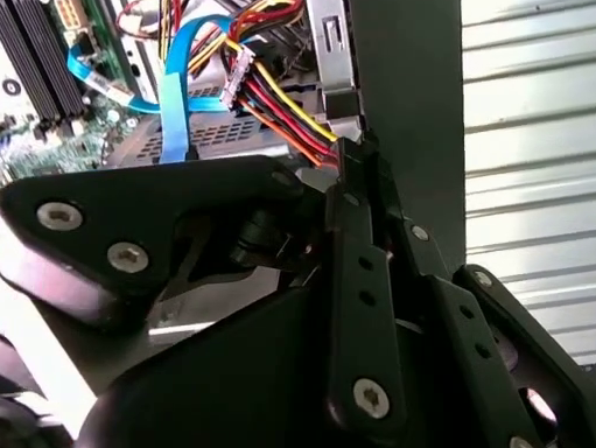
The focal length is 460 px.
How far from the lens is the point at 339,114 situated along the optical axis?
16.8 centimetres

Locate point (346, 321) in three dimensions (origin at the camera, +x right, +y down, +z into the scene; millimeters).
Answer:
(8, 16, 77)

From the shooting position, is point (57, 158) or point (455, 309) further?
point (57, 158)

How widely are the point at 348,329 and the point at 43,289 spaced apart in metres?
0.047

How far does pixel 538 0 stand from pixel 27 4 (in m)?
0.327

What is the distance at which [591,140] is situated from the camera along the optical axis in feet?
1.133

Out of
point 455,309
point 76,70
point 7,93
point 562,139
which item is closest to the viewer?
point 455,309

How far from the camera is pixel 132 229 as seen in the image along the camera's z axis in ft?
0.260

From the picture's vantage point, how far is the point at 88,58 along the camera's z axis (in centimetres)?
30.5

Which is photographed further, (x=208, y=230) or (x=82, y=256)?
(x=208, y=230)

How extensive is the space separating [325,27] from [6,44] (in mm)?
252

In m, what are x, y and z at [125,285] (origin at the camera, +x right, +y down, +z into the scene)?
(-0.026, 0.009, 0.070)

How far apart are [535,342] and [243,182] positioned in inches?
2.92

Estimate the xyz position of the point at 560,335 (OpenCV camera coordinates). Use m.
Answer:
(0.269, 0.114, 0.461)

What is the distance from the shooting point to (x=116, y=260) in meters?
0.073

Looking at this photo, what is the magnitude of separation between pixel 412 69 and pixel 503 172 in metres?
0.249

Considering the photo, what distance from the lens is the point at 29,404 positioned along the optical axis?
1.784 feet

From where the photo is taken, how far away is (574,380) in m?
0.091

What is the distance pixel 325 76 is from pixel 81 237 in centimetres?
11.1

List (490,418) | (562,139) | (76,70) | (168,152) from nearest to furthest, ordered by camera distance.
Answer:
(490,418)
(168,152)
(76,70)
(562,139)

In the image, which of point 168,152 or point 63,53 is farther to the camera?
point 63,53

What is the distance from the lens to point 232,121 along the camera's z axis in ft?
0.796

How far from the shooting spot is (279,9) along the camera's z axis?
0.673ft
